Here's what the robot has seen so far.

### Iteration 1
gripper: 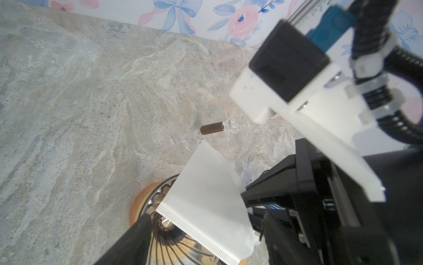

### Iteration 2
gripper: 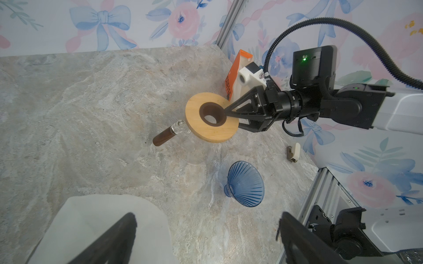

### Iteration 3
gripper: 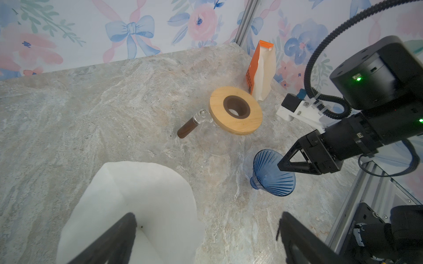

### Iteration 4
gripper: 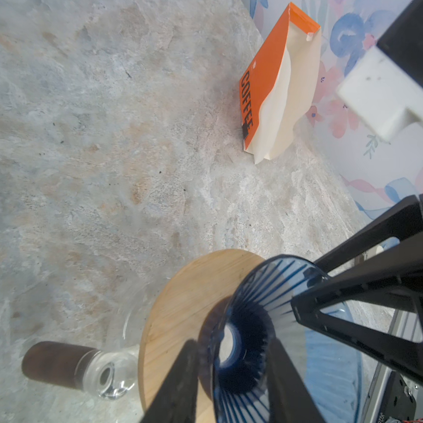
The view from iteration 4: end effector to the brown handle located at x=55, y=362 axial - 3.7cm.
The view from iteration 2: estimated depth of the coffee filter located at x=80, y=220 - 12.2cm.
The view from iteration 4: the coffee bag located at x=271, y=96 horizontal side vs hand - Right.
